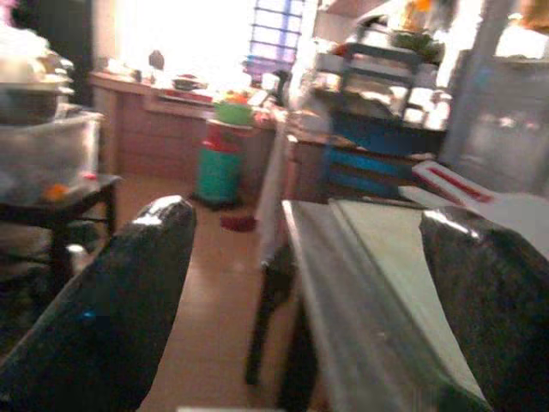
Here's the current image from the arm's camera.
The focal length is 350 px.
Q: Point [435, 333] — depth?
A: 248 mm.
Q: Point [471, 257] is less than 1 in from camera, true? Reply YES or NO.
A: NO
